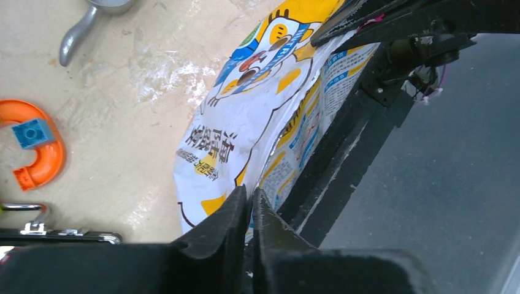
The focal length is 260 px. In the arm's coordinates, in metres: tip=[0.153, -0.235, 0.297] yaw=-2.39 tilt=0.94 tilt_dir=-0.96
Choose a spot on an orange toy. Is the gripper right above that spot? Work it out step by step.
Orange toy: pixel (35, 174)
Going straight down, the gripper lands at: (223, 177)
Offset right in the picture ≈ -0.257 m
Offset up in the picture ≈ 0.003 m
Picture right, in the arm's axes = (cos(yaw), sin(yaw)) = (cos(-2.39), sin(-2.39)) = (-0.731, -0.683)
Picture up, in the arm's axes = (-sin(yaw), cos(yaw)) = (0.683, -0.731)
Move = offset right × picture right + offset up × picture up = -0.257 × (-0.731, -0.683) + 0.003 × (0.683, -0.731) = (0.190, 0.173) m
Target = tip + move = (0.153, -0.235) + (0.190, 0.173) = (0.343, -0.062) m
Distance to move = √(0.190² + 0.173²) = 0.257 m
Lined up (within 0.02 m)? 0.257 ≥ 0.02, so no
